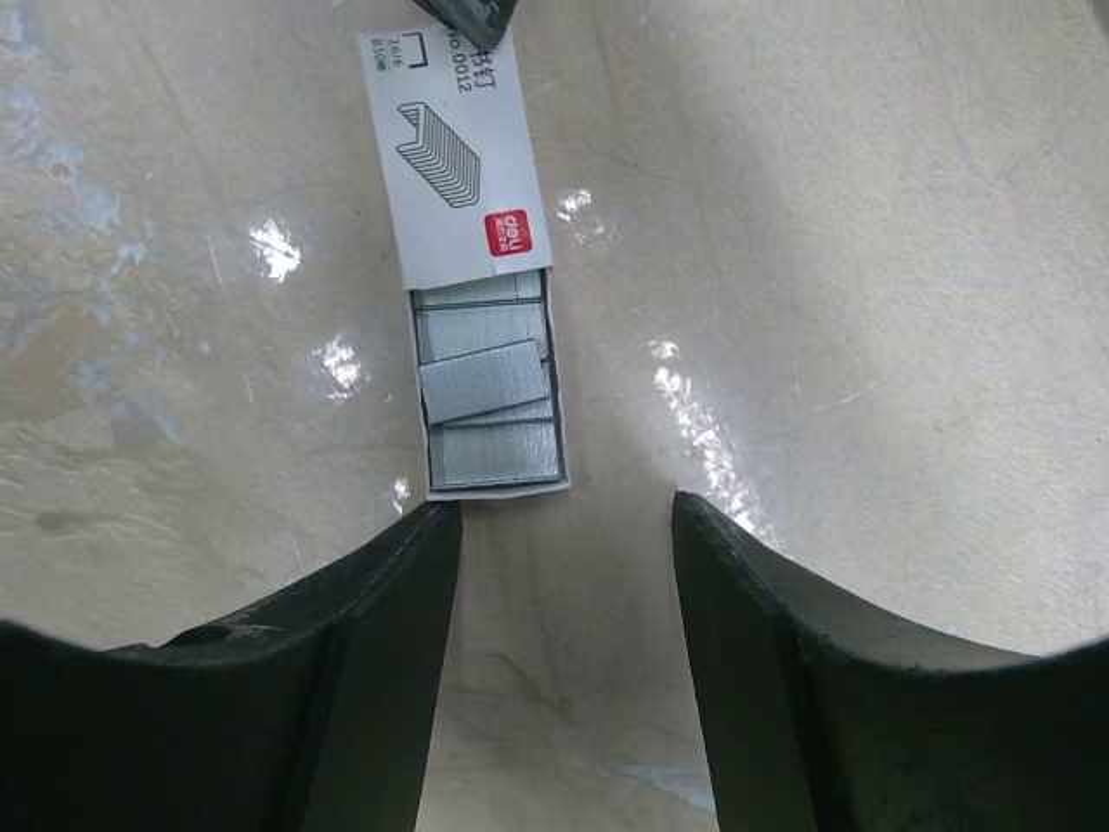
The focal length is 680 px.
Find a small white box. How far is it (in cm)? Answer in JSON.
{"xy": [444, 96], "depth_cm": 14.8}
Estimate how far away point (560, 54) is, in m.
0.148
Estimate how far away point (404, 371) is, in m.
0.151
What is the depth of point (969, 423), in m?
0.156
